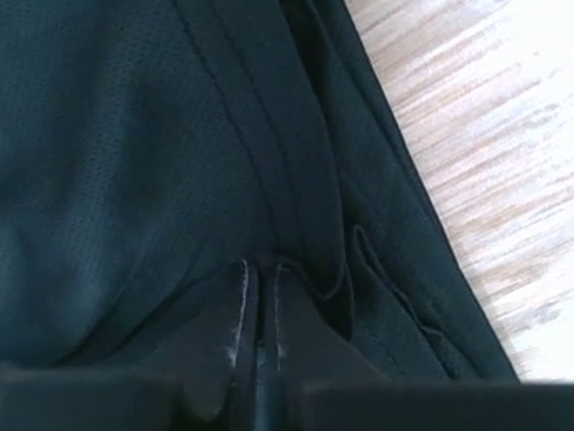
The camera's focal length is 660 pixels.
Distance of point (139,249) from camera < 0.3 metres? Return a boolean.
True
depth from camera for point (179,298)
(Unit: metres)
It's roughly 0.165 metres from the lens.
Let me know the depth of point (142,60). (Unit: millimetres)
The depth is 138 millimetres.
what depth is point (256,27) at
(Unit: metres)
Looks like 0.132 metres.
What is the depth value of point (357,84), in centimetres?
Depth: 13.5 centimetres.
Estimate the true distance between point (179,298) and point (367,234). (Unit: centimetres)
About 5.1 centimetres apart.
